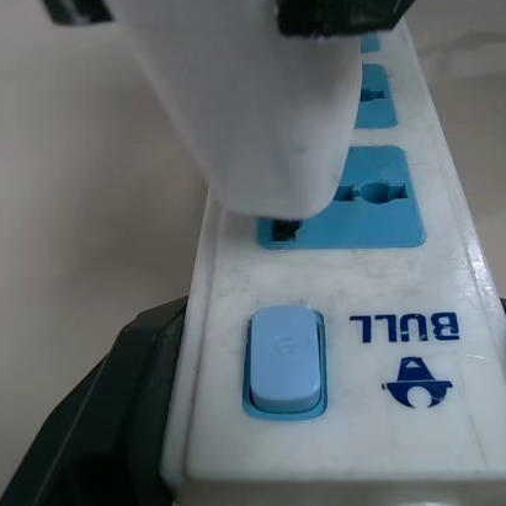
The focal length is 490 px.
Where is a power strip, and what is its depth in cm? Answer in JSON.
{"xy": [425, 440], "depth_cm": 6.9}
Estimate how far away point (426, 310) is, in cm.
8.3
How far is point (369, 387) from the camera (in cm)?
7.4
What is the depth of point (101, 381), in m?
0.069
